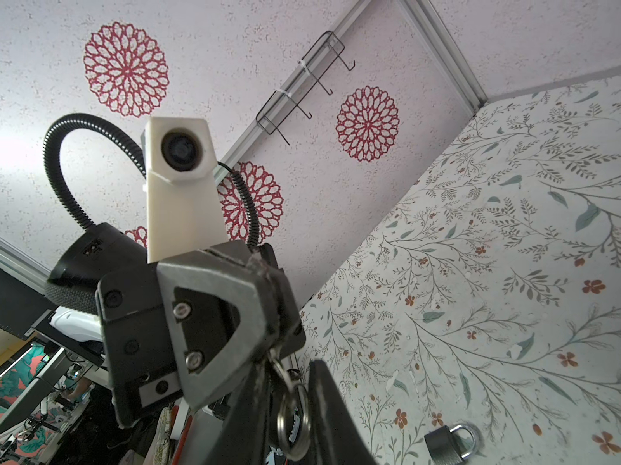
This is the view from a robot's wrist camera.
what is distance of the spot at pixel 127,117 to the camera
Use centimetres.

53.5 cm from the camera.

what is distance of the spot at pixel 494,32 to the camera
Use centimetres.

56.3 cm from the camera.

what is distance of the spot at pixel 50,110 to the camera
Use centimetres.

49.4 cm from the camera.

